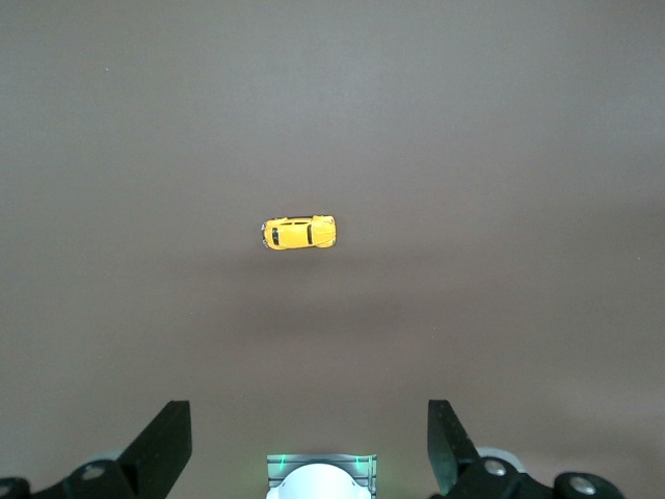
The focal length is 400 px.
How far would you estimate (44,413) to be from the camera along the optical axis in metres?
0.685

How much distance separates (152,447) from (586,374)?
75.5cm

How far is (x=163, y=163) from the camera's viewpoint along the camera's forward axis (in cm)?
58.7

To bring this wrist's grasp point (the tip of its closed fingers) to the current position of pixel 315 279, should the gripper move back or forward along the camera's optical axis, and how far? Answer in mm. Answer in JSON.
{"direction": "forward", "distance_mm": 470}

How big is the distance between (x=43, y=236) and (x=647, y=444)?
1.076m

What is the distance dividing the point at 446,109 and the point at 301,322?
0.390 metres

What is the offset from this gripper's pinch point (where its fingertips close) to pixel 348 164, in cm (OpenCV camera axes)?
(2.9, -19.3, 42.7)

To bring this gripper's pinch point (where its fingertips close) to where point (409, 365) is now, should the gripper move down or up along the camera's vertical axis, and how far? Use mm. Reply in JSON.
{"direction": "down", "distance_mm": 124}

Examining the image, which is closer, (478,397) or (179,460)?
(179,460)

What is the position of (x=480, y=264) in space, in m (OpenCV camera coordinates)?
(0.227, 0.016, 0.631)

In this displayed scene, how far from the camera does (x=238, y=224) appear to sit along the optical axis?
24.07 inches

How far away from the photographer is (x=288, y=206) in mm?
606

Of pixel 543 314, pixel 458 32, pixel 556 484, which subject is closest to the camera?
pixel 556 484

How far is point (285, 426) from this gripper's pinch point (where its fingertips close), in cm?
58.9

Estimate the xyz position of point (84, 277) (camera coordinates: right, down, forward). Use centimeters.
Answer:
(-39.5, 3.6, 62.8)

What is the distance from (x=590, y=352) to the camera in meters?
0.671

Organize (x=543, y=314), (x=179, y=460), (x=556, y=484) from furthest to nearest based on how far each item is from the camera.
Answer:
1. (x=543, y=314)
2. (x=179, y=460)
3. (x=556, y=484)

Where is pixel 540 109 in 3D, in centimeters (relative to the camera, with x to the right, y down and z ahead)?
(29.5, -20.8, 57.6)

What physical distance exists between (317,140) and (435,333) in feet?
1.173

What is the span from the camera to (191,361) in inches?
26.20

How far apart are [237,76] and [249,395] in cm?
50.3

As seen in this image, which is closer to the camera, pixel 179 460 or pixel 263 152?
pixel 179 460

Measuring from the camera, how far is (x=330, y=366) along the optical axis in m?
0.671

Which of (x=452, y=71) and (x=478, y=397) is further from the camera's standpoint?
(x=478, y=397)

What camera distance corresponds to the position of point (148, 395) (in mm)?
680

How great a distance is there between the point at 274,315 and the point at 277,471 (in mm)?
302

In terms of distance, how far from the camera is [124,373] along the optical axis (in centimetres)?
66.9
